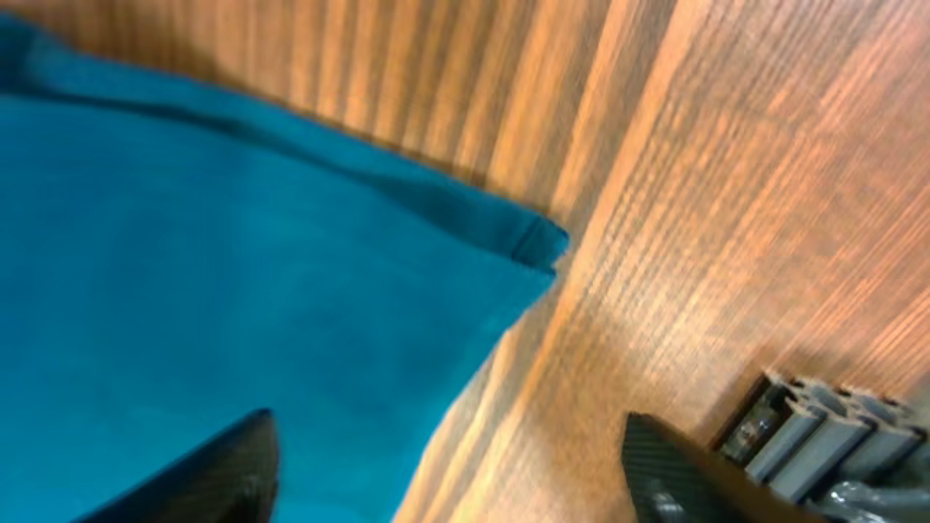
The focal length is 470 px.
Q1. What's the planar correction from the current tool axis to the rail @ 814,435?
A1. 12.2 centimeters right, 5.0 centimeters down

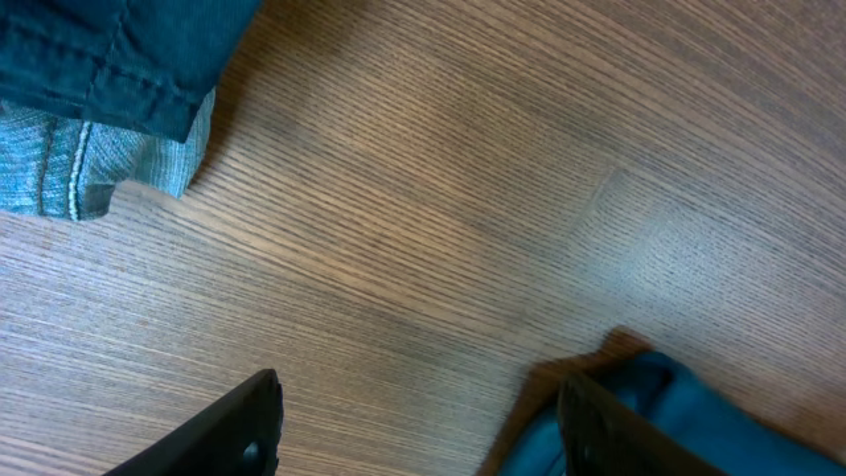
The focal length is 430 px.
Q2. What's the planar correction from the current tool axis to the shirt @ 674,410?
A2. 13.2 centimeters right, 10.7 centimeters down

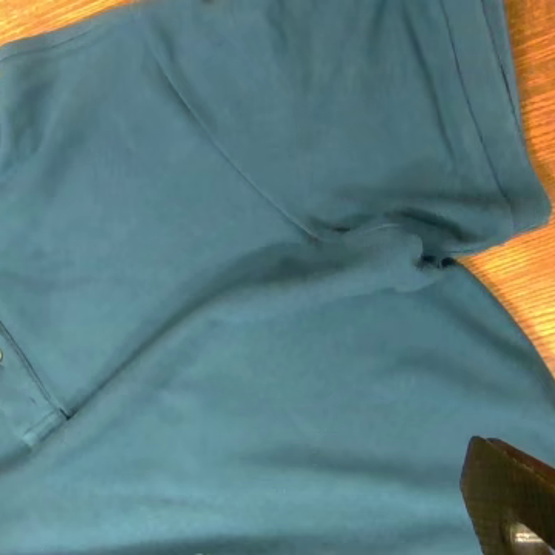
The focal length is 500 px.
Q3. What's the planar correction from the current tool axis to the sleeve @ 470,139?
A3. 12.7 centimeters right, 2.7 centimeters up

